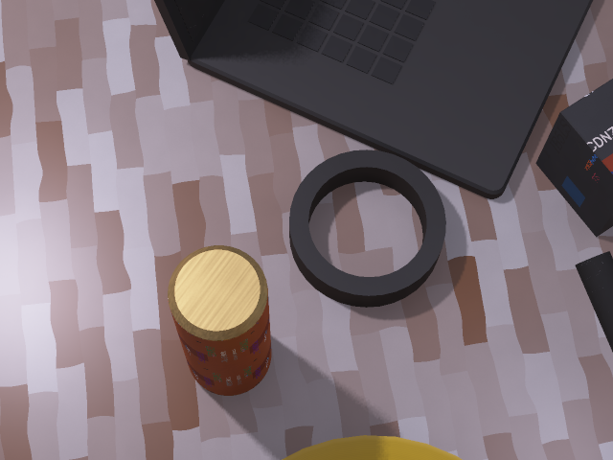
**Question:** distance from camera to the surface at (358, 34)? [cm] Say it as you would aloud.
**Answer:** Eighty centimetres

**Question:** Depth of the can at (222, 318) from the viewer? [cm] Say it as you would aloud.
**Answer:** Sixty centimetres

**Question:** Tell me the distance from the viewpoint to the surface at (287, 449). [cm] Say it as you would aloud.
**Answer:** Seventy-one centimetres

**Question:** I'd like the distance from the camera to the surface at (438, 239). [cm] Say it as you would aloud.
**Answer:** Seventy-four centimetres

